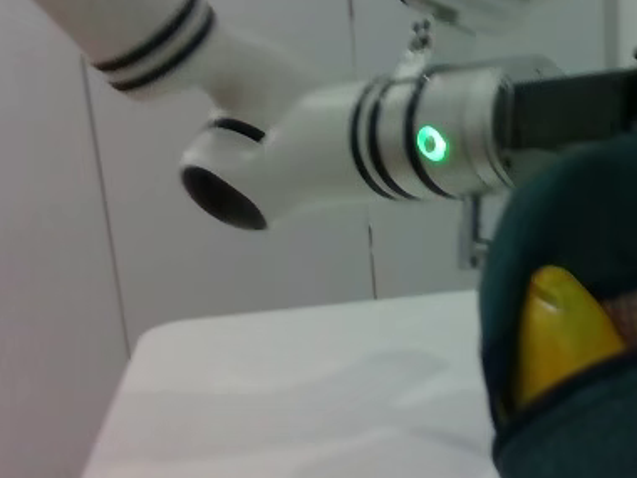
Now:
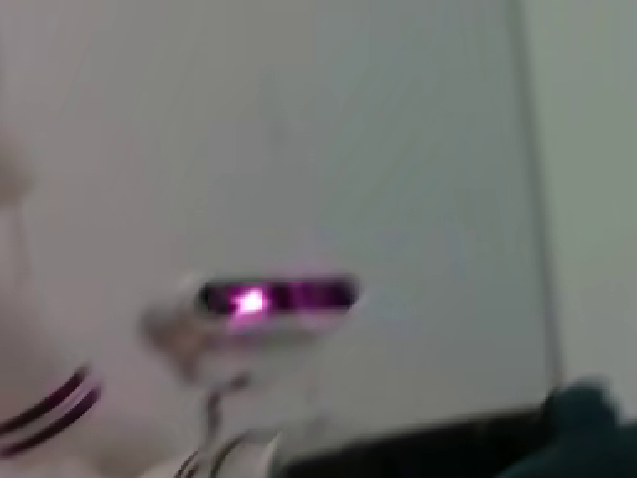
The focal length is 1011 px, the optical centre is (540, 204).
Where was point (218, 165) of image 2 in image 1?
out of view
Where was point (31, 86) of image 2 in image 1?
out of view
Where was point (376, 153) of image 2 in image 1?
out of view
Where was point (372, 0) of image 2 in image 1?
out of view
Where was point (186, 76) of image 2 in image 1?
out of view
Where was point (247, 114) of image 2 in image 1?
out of view
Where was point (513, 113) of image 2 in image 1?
out of view
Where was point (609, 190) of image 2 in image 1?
out of view
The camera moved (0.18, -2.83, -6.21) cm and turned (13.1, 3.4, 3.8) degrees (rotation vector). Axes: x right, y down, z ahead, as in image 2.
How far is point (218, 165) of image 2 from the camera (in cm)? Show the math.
Match in image 1: out of view, so can't triangulate
Estimated depth ≈ 132.9 cm
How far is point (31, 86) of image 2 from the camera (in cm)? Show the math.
Match in image 1: out of view, so can't triangulate
Estimated depth ≈ 128.3 cm
